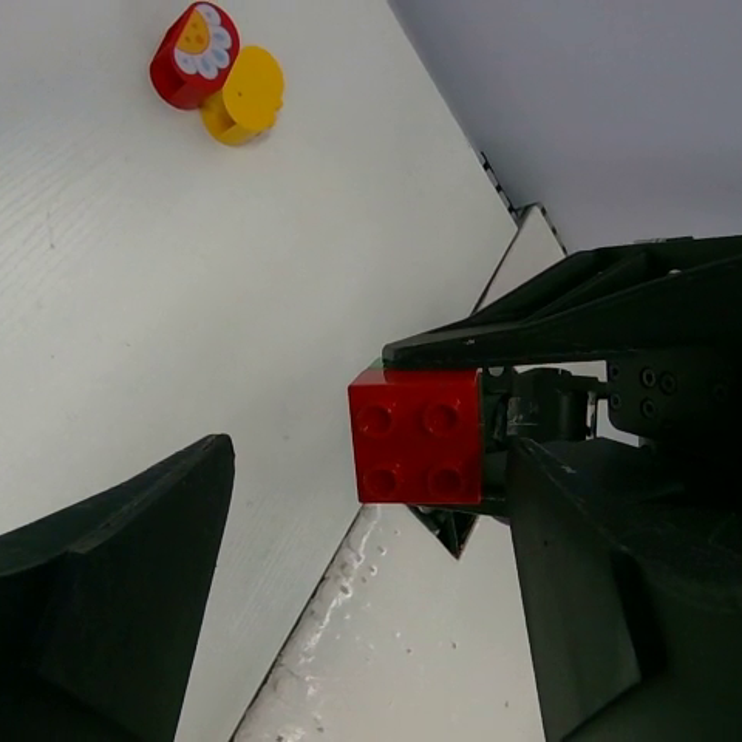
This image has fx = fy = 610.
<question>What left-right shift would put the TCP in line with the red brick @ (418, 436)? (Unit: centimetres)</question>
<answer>right 1.3 cm</answer>
